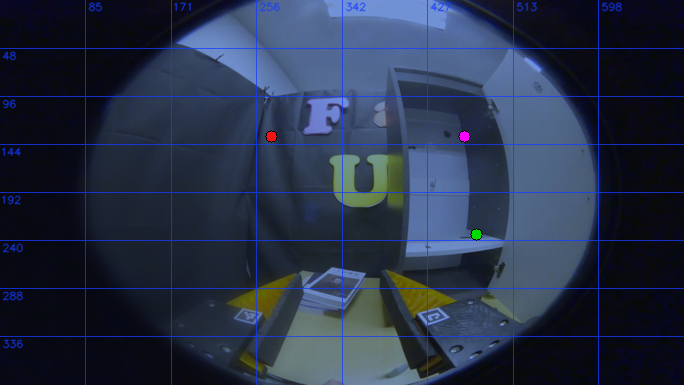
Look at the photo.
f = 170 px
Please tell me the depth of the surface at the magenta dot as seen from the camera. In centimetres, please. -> 66.4 cm
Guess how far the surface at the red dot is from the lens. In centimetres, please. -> 111.1 cm
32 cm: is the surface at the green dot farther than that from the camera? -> Yes
